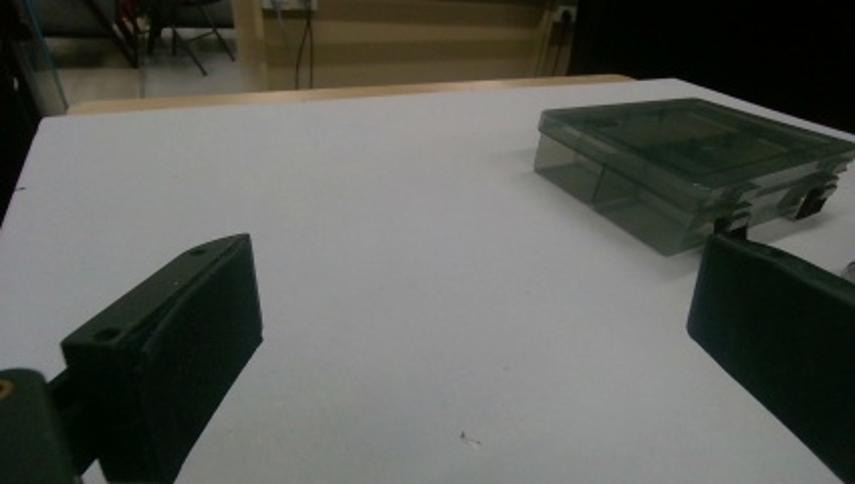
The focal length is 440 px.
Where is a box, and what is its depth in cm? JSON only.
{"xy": [684, 168], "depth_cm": 26.0}
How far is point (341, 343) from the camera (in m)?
0.18
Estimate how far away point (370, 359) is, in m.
0.18
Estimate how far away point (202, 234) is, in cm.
23.3
